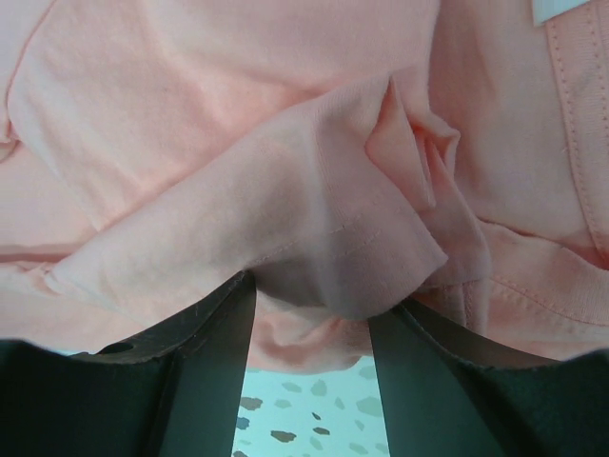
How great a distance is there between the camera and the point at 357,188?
11.6 cm

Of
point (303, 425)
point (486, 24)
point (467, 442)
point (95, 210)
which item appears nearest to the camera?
point (467, 442)

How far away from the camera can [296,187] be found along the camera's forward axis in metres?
0.120

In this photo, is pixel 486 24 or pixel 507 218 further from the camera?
pixel 507 218

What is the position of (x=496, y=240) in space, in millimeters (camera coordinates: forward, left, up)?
(129, -64, -2)

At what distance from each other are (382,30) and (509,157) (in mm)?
55

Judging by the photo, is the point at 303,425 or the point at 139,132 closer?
the point at 139,132

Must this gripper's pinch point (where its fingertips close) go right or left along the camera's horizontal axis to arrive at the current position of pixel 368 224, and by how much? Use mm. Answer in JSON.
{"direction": "right", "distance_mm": 19}

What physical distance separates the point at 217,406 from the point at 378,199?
0.074 m

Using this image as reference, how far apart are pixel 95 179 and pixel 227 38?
0.088 metres

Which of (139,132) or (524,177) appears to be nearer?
(524,177)

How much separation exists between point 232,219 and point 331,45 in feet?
0.218

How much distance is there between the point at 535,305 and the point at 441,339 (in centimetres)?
7.6

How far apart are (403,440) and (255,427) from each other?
0.178 meters

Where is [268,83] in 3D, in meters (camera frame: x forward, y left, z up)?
(0.129, 0.015, 0.052)

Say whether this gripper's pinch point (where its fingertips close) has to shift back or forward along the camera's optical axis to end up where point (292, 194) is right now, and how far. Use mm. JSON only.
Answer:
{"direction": "back", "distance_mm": 27}

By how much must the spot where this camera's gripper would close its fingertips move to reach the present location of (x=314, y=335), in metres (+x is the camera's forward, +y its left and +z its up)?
(0.004, -0.002, -0.023)

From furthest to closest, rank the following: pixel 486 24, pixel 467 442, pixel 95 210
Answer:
pixel 95 210, pixel 486 24, pixel 467 442

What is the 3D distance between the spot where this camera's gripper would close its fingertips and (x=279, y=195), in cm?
4.1

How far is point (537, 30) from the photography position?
0.324 ft

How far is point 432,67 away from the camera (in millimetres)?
111

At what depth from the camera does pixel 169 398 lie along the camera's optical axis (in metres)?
0.063

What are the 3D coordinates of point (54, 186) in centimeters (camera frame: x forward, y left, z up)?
(19.0, 13.2, 2.5)

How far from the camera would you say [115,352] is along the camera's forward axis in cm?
7.0

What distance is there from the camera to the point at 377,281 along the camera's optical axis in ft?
0.395

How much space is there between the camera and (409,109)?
4.51 inches

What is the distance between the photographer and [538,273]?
12.9cm
